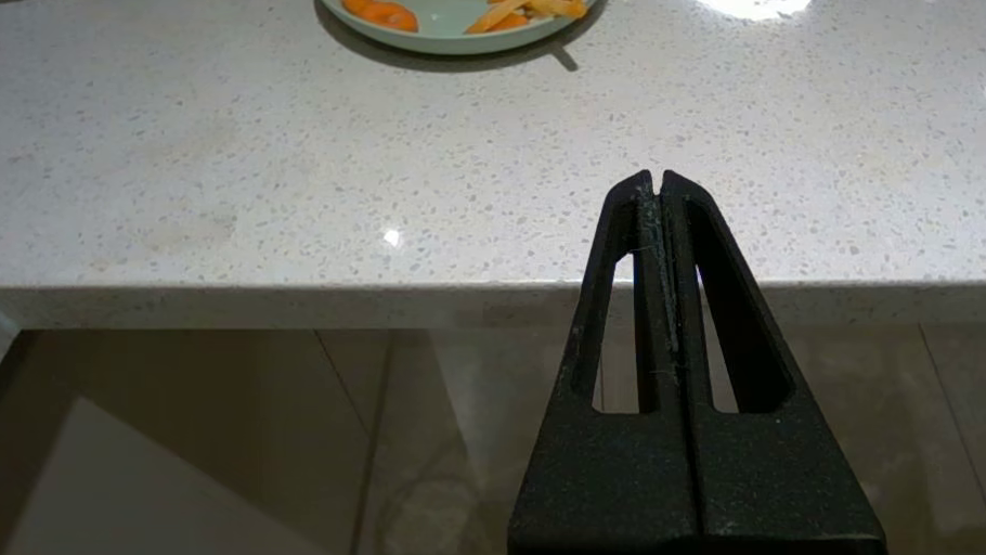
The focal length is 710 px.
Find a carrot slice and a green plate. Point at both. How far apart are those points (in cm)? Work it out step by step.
Carrot slice: pixel (381, 13), depth ≈ 42.5 cm
Green plate: pixel (449, 8), depth ≈ 44.8 cm
Offset in the image plane ≈ 3.7 cm
Depth offset = 44.8 - 42.5 = 2.3 cm
Distance = √(offset in the image plane² + depth offset²) = √(3.7² + 2.3²) = 4.4 cm
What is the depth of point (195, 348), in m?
0.549
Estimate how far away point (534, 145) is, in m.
0.384
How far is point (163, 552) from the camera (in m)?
0.513
